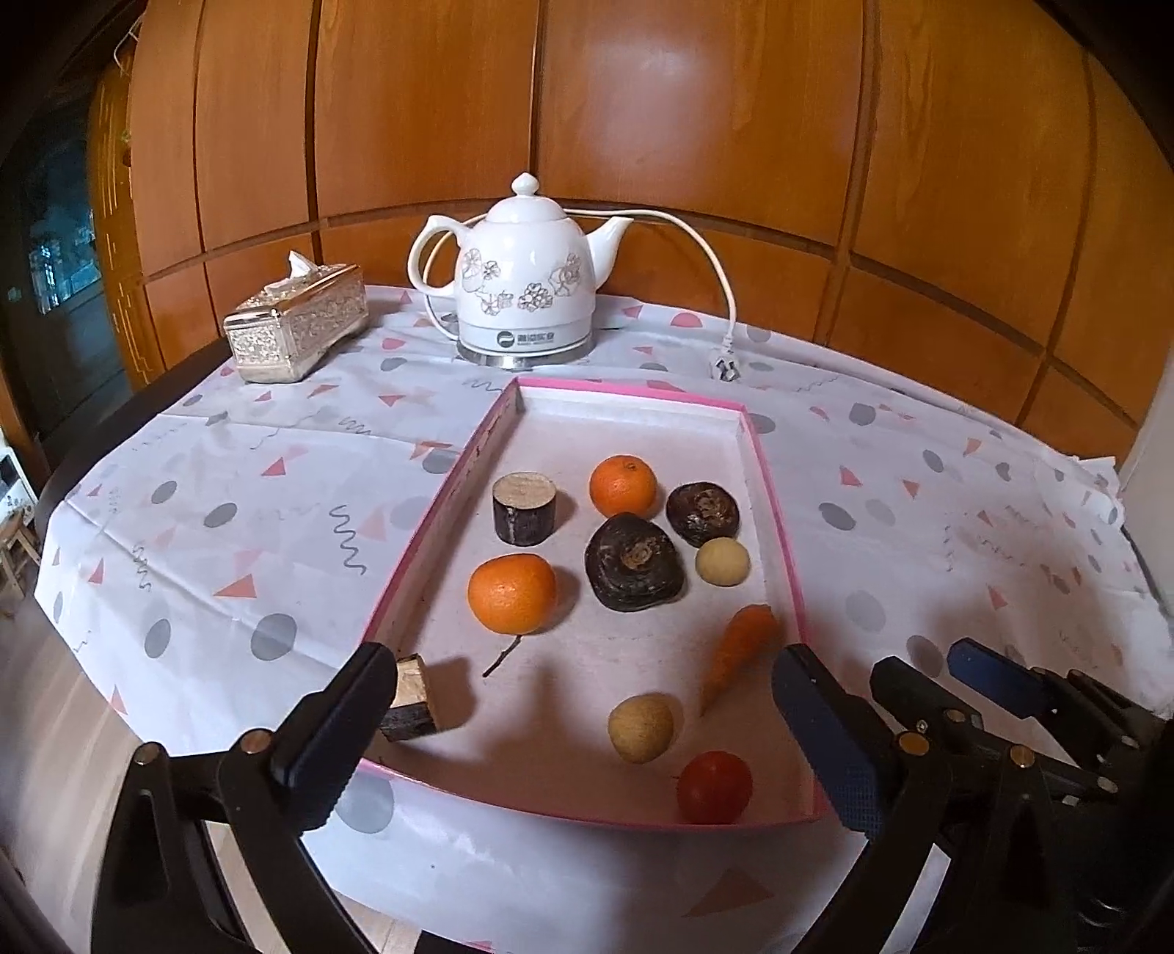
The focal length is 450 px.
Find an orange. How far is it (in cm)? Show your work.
Location: (511, 594)
Endpoints: (467, 594), (556, 594)
Span in pixels = 556 - 467 = 89 px
Actual span ~ 3.9 cm
Distance = focal length * actual span / span in pixels = 450 * 3.9 / 89 = 19.7 cm
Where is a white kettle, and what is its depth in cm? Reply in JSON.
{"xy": [527, 276], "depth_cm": 37.1}
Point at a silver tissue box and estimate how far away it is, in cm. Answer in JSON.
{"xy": [279, 332], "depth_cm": 37.8}
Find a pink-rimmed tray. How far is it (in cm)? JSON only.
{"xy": [519, 740], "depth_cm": 16.7}
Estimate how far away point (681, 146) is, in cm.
37.9
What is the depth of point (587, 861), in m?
0.131
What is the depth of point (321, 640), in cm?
19.3
